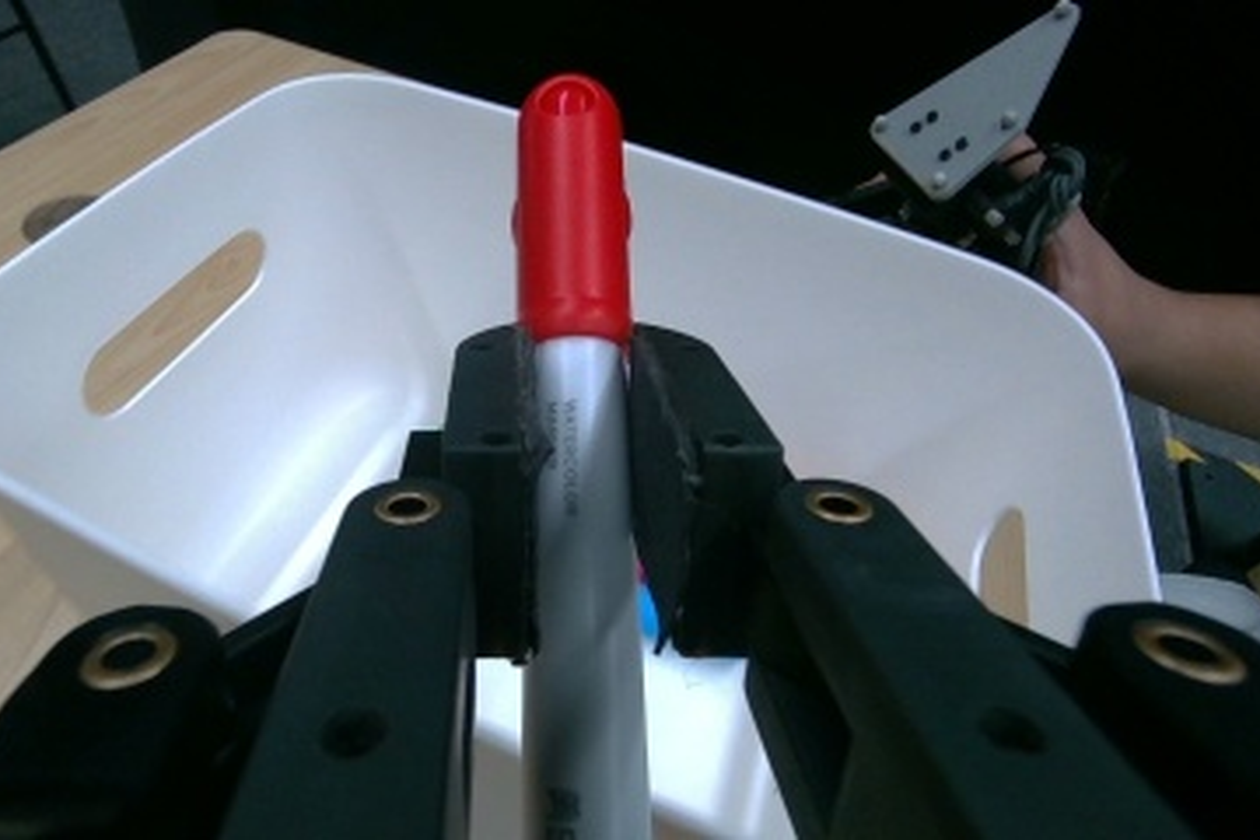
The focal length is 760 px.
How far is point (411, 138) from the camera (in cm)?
26.0
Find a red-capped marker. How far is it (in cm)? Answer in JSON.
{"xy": [572, 225], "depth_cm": 12.2}
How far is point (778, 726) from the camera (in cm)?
7.7
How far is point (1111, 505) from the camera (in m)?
0.171
